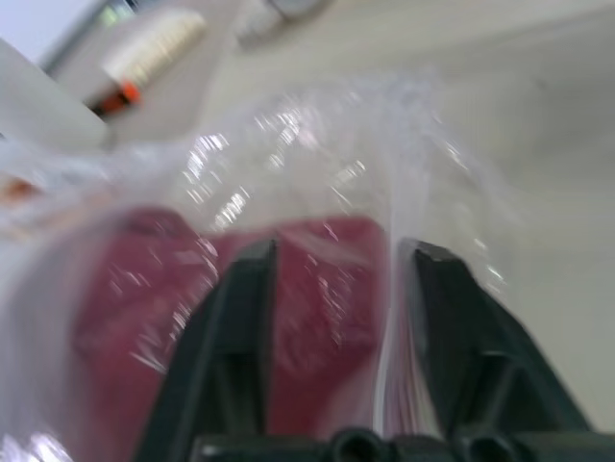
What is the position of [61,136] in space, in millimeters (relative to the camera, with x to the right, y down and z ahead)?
(-207, -81, 318)

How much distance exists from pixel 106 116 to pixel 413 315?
401 mm

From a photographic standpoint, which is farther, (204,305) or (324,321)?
(324,321)

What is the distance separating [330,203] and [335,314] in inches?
2.44

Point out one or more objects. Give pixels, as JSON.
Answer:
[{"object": "cap", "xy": [317, 289]}]

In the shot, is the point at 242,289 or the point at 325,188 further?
the point at 325,188

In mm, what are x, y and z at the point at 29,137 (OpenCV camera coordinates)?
(-224, -77, 305)

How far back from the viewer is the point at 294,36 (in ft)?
1.077

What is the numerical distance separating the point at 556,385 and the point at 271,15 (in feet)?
1.182

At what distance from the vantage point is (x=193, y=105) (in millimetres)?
329

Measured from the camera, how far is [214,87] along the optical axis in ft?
1.091

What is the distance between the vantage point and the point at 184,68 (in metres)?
0.380

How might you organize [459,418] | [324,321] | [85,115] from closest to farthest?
[459,418], [324,321], [85,115]

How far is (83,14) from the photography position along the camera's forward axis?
30.53 inches

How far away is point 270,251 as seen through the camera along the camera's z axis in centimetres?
8.5

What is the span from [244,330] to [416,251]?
4.4 cm

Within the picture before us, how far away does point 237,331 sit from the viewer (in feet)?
0.209

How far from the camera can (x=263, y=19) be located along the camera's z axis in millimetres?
341
